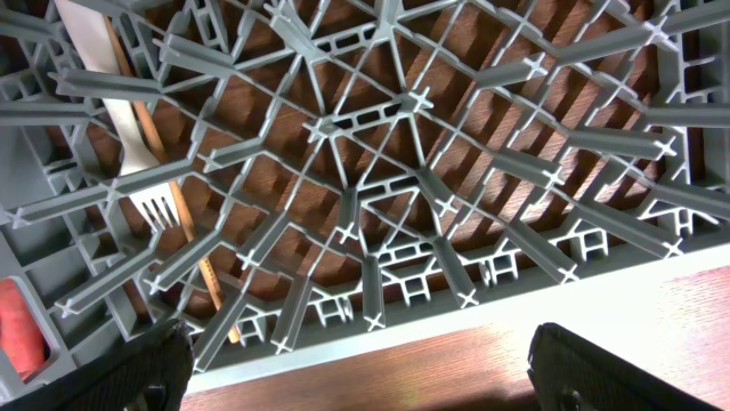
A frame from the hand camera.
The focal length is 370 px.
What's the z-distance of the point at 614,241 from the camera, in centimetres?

27.3 cm

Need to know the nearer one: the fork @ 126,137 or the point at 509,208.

the fork @ 126,137

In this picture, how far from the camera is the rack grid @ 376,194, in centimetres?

26.0 cm

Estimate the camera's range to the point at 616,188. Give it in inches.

10.7 in

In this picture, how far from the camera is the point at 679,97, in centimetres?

24.1 cm

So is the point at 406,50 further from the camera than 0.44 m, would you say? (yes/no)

no

